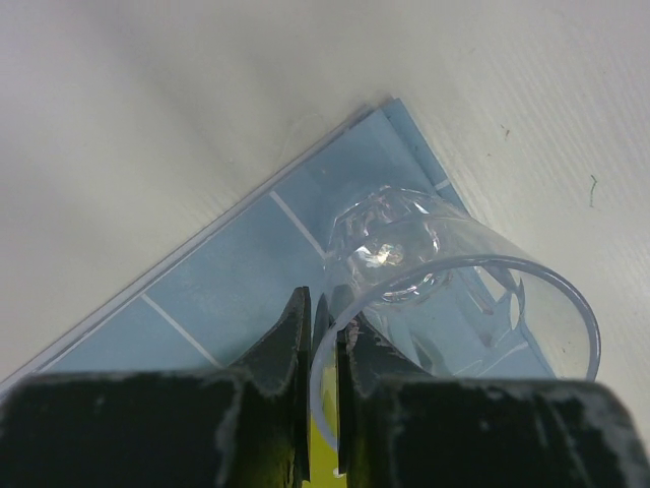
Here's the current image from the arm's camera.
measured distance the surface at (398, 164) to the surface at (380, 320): 7.9 cm
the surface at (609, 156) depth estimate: 19.9 cm
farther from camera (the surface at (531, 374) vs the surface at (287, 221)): the surface at (531, 374)
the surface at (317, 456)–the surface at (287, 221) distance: 13.5 cm
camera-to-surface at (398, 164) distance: 18.8 cm
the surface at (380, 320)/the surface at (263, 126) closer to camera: the surface at (263, 126)
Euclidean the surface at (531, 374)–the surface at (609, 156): 12.4 cm
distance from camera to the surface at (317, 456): 22.1 cm
